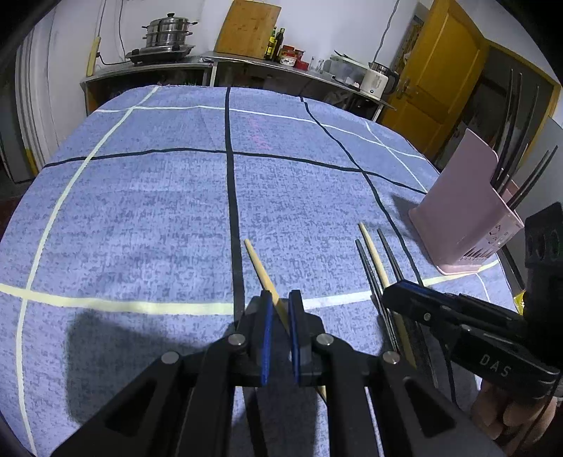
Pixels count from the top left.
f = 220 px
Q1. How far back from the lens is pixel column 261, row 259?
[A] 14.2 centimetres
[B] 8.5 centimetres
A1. [A]

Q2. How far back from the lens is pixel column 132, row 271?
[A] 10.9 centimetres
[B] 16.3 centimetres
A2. [A]

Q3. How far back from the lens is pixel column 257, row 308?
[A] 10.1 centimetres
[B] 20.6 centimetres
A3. [A]

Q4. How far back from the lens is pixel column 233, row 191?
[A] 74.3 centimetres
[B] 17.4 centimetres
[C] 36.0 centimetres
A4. [B]

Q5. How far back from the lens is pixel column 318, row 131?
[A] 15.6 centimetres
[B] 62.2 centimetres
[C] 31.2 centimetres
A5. [C]

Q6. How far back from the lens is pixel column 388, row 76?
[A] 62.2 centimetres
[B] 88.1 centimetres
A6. [B]

